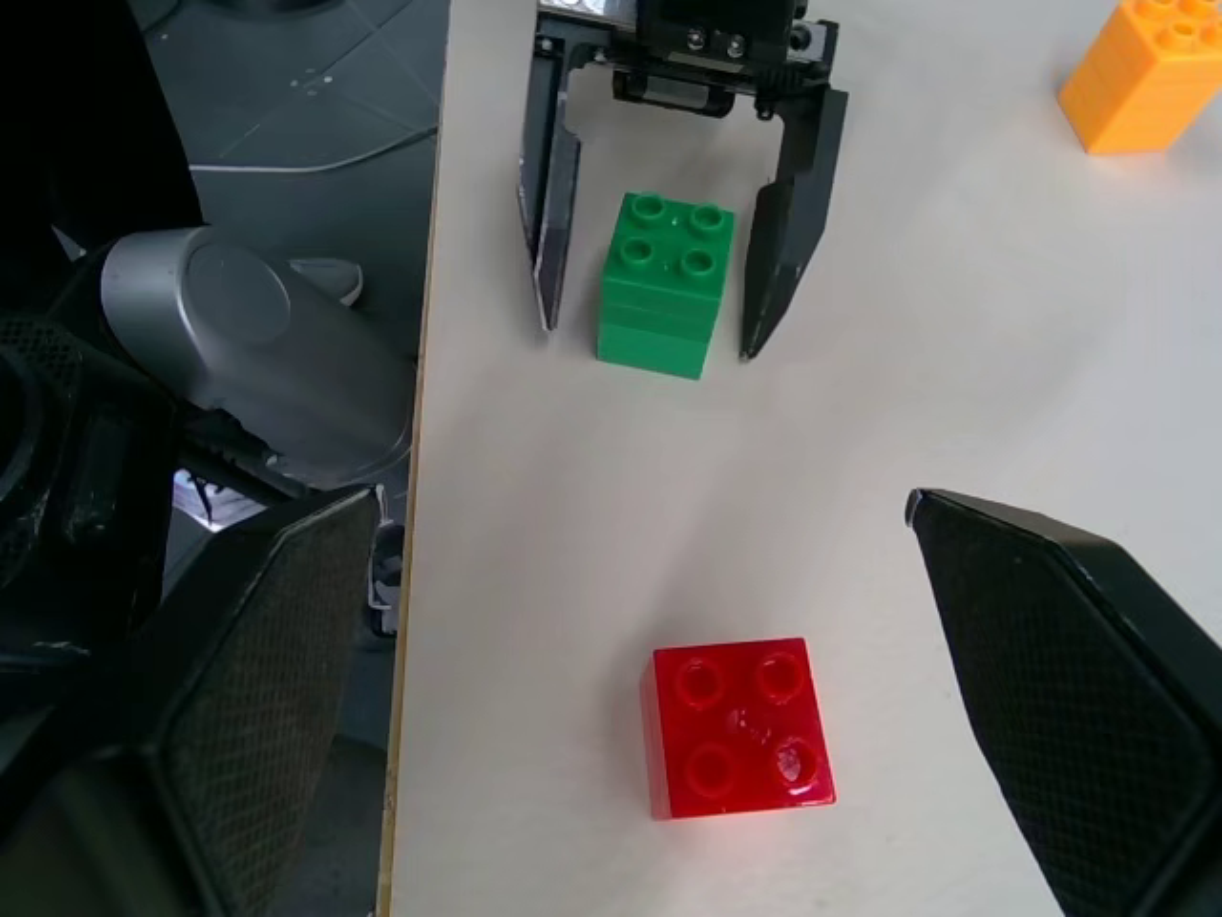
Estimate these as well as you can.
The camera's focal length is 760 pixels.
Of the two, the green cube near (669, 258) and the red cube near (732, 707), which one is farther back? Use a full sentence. Ranking the green cube near (669, 258) and the red cube near (732, 707) by depth, the farther comes out as the green cube.
